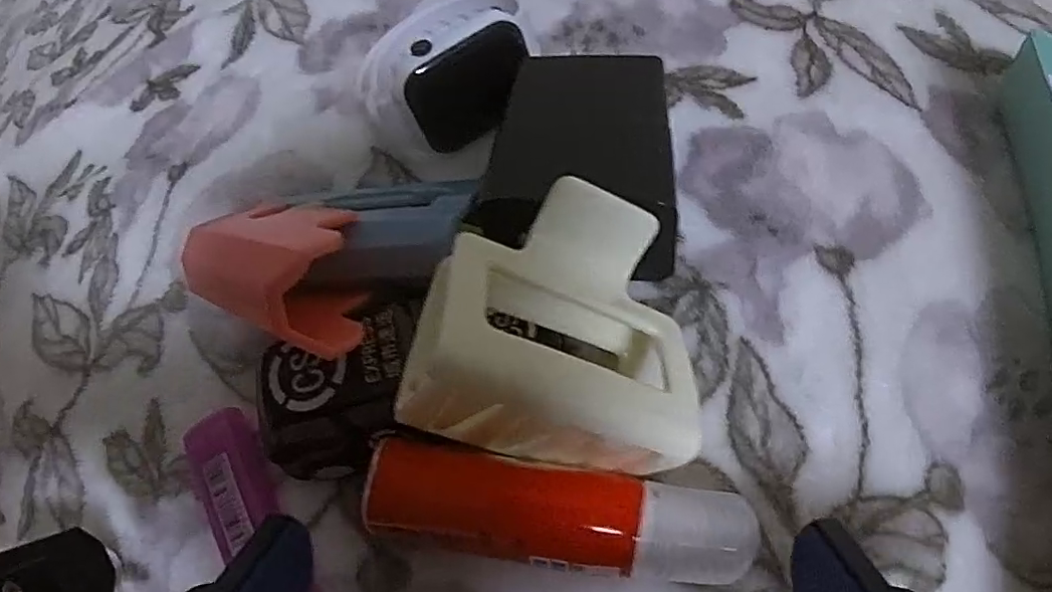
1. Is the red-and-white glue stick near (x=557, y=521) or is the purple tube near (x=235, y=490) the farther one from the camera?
My answer is the purple tube.
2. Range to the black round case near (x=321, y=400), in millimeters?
119 mm.
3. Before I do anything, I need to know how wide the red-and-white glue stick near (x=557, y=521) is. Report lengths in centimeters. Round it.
Something like 2 cm.
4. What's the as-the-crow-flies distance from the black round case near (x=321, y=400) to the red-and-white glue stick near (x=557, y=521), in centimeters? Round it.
Straight line: 5 cm.
